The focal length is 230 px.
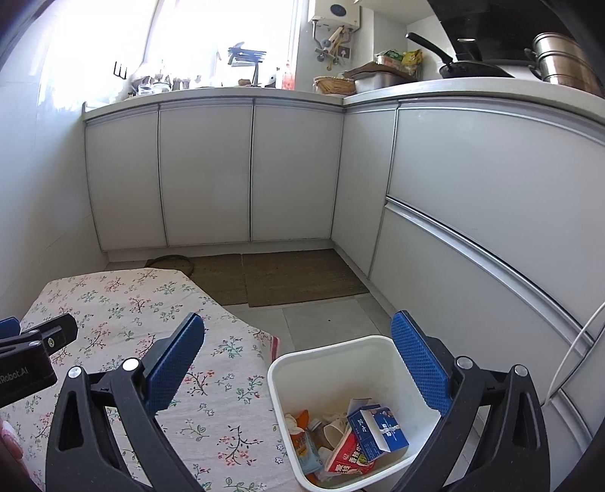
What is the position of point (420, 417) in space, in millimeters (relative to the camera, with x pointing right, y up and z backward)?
(193, -263, -259)

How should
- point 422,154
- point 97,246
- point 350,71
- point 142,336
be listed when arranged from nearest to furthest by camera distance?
point 142,336
point 422,154
point 350,71
point 97,246

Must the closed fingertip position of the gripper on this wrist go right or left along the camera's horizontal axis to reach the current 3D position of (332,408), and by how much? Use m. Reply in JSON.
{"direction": "right", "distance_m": 0.072}

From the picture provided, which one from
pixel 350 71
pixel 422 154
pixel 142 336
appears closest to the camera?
pixel 142 336

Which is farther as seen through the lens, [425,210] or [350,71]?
[350,71]

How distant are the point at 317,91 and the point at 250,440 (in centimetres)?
141.4

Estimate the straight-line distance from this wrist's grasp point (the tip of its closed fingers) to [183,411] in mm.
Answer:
239

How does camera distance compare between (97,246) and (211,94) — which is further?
(97,246)

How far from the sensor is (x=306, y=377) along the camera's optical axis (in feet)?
1.105

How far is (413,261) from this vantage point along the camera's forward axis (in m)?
0.606

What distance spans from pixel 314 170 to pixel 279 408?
3.072ft

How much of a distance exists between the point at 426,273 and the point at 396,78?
0.685 m

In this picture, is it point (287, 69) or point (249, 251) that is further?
point (287, 69)

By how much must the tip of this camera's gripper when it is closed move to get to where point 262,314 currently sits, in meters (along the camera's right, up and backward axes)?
(-0.120, -0.181, -0.640)

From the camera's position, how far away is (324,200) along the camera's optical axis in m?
1.070

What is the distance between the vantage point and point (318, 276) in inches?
39.38

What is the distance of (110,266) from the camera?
0.909m

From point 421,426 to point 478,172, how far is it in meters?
0.494

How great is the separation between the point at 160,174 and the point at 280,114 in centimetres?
55.7

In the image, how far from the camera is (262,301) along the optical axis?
2.737 ft

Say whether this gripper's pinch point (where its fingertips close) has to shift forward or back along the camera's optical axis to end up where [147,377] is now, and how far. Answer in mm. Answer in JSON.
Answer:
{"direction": "back", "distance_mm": 72}

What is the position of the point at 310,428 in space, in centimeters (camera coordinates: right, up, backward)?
(2.6, -37.7, -39.0)

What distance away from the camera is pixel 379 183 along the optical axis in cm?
73.8

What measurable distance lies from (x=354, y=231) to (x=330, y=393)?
26.74 inches

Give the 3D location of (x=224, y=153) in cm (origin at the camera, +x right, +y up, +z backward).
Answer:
(-29.8, 39.5, -85.7)

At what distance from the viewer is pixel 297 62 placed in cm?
116.1

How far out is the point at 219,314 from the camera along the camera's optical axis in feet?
1.278
